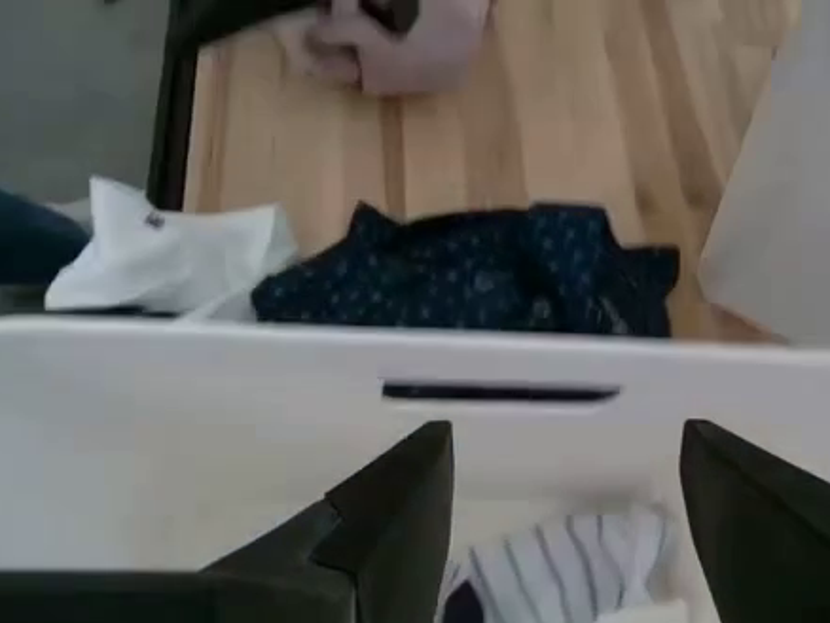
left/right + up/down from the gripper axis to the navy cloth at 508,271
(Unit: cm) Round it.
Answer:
In the gripper's own frame, pointing the fingers straight at the navy cloth at 508,271 calls for a shift of 1 centimeter left and 3 centimeters down.
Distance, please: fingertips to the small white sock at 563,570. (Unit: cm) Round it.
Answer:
Measured from the fingertips, the small white sock at 563,570 is 28 centimeters away.
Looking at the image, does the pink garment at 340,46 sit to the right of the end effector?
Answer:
No
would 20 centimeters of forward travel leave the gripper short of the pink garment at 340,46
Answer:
Yes
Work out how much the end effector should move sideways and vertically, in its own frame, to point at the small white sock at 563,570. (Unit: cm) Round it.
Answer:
Aligning the claw with the small white sock at 563,570 in the end effector's frame takes 2 centimeters right and 20 centimeters down.
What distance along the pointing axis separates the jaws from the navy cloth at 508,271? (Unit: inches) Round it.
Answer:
Along where the gripper points, the separation between its tips and the navy cloth at 508,271 is 10 inches.
